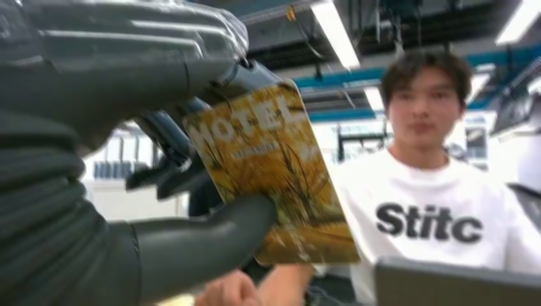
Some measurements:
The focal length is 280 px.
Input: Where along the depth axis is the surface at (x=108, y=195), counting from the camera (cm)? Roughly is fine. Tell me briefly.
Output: 47 cm or so.
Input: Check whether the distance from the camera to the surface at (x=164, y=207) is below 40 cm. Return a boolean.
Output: False
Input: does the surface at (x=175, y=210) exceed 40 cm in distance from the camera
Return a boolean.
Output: True
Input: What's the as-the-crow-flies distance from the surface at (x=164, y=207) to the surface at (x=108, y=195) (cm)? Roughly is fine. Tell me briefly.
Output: Around 12 cm.
